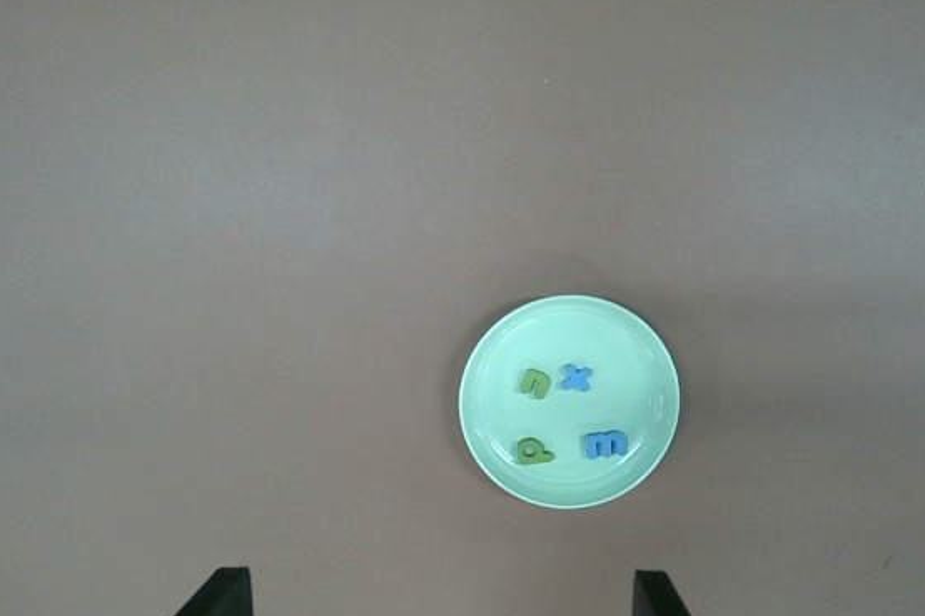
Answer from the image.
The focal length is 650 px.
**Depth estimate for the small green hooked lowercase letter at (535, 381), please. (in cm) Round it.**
61

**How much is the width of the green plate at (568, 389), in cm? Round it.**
20

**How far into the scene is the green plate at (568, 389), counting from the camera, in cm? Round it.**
61

